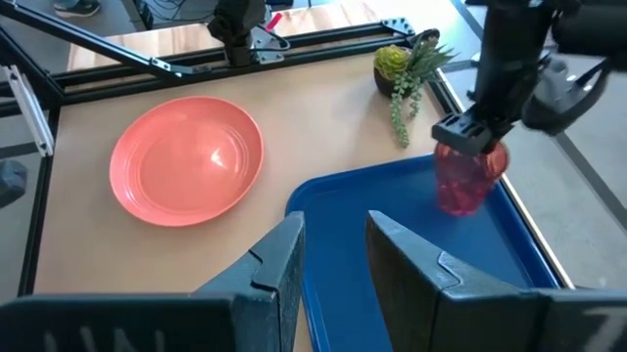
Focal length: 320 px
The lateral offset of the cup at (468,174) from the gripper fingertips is 20.5cm right.
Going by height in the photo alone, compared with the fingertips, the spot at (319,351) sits lower.
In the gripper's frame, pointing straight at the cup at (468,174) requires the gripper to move down.
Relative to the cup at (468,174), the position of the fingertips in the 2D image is lower.
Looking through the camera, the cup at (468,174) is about 43.7cm away.
